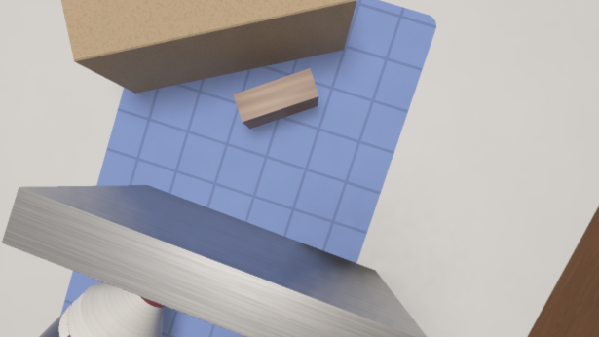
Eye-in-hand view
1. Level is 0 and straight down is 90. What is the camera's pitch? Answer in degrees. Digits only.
87
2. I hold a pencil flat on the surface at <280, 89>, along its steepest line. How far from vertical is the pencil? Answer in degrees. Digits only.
90
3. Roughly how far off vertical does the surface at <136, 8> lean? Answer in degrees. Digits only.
90
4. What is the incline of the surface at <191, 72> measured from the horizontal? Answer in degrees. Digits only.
90
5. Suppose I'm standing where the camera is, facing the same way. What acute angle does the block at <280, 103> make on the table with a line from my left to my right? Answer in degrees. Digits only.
18
